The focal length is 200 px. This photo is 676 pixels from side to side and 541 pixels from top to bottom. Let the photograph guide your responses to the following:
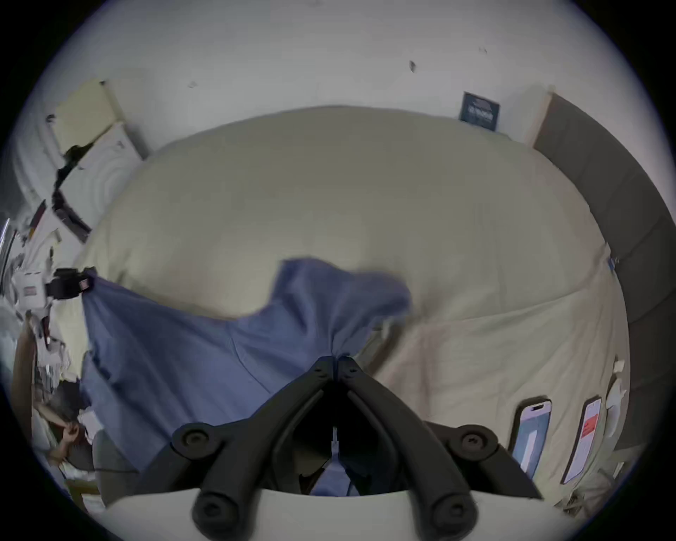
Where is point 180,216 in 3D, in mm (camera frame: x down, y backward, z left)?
(-119, -335, 341)

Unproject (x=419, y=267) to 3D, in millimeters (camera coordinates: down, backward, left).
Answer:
(-5, -236, -101)

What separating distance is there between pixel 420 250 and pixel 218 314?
10.86 inches

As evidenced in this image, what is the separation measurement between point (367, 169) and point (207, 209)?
0.321m

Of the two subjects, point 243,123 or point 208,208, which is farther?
point 243,123

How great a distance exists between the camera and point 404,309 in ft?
0.692

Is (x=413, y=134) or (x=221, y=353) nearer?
(x=221, y=353)

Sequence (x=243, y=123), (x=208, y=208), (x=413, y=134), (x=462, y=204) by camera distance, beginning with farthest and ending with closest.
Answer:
(x=243, y=123) > (x=413, y=134) > (x=208, y=208) > (x=462, y=204)

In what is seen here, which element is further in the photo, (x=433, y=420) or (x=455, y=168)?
(x=455, y=168)

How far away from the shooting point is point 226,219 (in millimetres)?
307

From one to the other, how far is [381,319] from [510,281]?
0.643 feet

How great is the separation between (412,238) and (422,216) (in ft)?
0.160

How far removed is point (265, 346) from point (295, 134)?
21.16 inches

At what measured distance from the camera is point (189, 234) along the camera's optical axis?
303 millimetres

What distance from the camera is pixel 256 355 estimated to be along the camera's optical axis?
0.200m

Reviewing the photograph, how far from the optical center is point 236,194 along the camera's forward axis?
13.44 inches

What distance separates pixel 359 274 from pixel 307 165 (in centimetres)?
27.1

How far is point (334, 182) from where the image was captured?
1.080ft

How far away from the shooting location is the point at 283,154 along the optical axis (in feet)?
1.341

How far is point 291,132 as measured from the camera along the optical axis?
485 millimetres

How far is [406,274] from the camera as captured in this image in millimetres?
234

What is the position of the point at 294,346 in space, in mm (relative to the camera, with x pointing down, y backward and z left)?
(81, -202, 47)

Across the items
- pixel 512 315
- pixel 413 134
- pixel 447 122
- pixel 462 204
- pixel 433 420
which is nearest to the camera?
pixel 433 420
